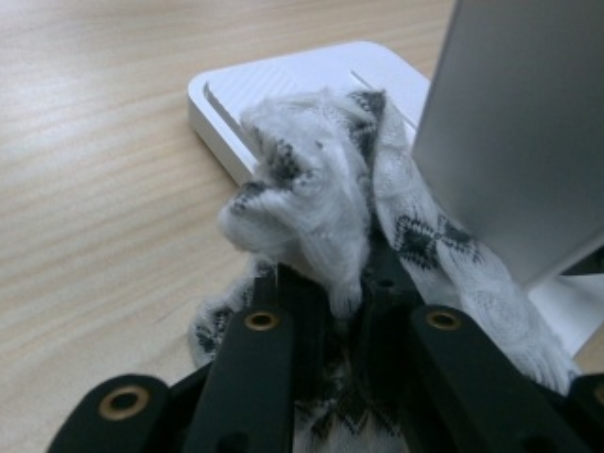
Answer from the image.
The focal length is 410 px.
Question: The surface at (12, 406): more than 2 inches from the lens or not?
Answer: yes

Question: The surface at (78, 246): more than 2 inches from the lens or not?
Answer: yes

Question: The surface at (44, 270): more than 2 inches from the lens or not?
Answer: yes

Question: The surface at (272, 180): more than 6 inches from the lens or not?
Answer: no

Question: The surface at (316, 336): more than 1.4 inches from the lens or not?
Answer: yes

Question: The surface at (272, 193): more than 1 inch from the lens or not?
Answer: yes

